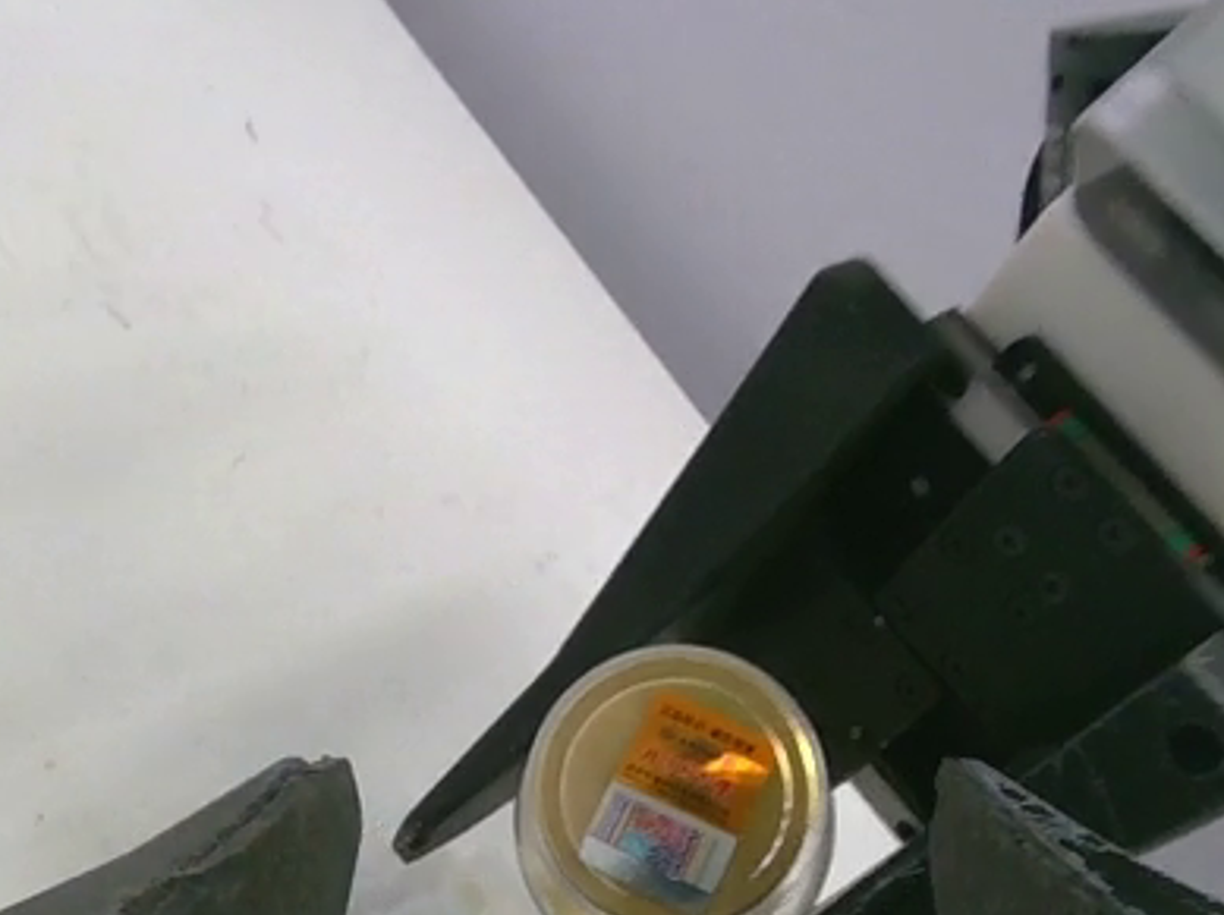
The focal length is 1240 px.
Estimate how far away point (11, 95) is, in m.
0.469
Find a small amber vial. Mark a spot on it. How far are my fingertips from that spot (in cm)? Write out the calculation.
Where the fingertips would meet: at (637, 787), depth ≈ 14.9 cm
Small amber vial: at (674, 800), depth ≈ 16.2 cm
Ahead = object depth − fingertip depth = 16.2 − 14.9 = 1.3 cm
Right of the fingertips ≈ 0.5 cm
Down from the fingertips ≈ 0.3 cm
Distance = √(ahead² + right² + down²) = √(1.3² + 0.5² + 0.3²) = 1.4 cm
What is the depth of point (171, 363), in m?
0.452
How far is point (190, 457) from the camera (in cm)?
43.5
